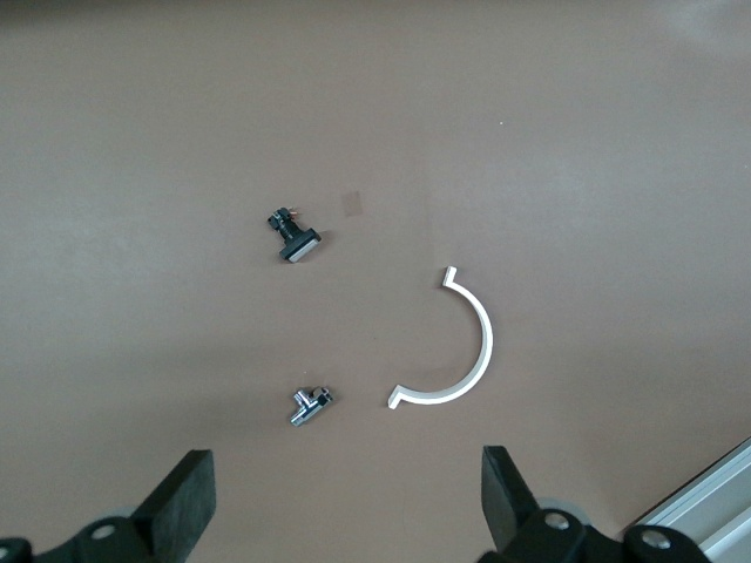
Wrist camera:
**Question:** How far to go forward till I'm level with the white curved strip? Report lengths in metres.
**Answer:** 0.407

**Question:** gripper to the white curved strip: go left or go right?
**Answer:** right

